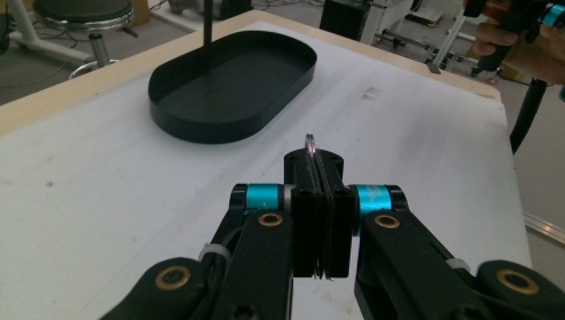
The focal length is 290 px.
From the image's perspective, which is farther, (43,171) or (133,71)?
(133,71)

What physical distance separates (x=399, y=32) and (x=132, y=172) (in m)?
2.825

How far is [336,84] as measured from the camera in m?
0.471

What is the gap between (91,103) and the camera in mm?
347

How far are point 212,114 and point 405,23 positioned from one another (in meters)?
3.040

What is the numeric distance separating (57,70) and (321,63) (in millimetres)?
1667

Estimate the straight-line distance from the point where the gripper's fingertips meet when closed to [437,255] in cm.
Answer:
6.0

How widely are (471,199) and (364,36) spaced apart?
6.208ft

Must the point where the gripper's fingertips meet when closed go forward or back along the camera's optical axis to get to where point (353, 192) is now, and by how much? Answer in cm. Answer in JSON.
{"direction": "back", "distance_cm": 3.2}

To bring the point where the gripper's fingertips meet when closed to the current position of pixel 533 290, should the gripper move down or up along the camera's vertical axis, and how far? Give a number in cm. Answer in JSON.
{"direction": "down", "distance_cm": 1.7}

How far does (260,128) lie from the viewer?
35.3 centimetres

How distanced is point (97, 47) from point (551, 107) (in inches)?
117.88

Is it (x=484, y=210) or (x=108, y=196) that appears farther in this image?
(x=484, y=210)

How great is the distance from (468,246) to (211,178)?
259mm

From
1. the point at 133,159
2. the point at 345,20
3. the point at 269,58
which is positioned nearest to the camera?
the point at 133,159

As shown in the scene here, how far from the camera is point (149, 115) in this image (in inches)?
13.66

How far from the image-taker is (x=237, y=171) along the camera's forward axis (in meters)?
0.302

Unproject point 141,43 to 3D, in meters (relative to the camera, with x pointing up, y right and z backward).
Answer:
(0.746, -0.900, -1.837)

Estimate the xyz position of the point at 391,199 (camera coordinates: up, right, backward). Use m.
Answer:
(-0.011, 0.031, -0.082)

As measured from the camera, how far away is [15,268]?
204 mm

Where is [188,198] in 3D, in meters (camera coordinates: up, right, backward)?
(-0.035, -0.088, -0.269)

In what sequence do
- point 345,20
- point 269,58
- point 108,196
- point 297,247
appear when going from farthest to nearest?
point 345,20
point 269,58
point 108,196
point 297,247

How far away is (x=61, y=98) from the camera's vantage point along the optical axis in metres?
0.361

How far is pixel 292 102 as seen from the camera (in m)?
0.414

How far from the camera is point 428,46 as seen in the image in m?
2.372

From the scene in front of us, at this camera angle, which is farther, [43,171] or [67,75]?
[67,75]

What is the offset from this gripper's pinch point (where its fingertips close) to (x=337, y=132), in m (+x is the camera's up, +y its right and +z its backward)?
(0.043, 0.062, -0.264)
